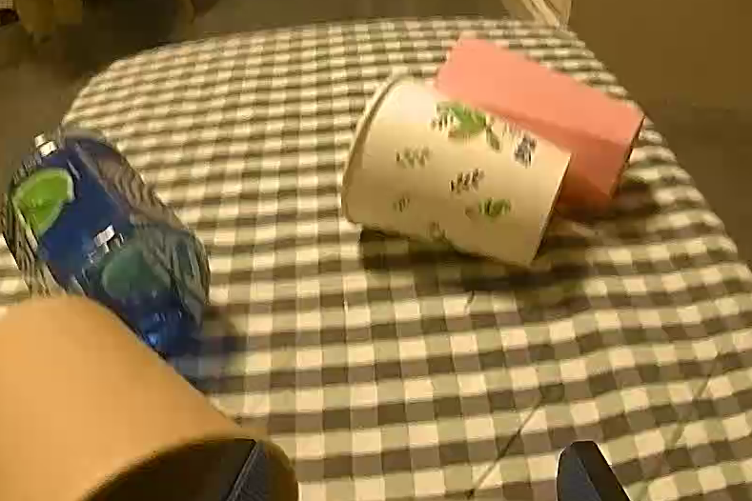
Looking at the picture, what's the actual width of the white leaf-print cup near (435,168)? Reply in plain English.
About 0.057 m.

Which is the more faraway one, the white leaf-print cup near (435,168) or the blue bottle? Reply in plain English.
That would be the white leaf-print cup.

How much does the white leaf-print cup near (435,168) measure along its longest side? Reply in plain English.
I'd say 0.081 m.

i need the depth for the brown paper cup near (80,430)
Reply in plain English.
It's about 0.113 m away.

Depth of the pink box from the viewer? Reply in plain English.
About 0.253 m from the camera.

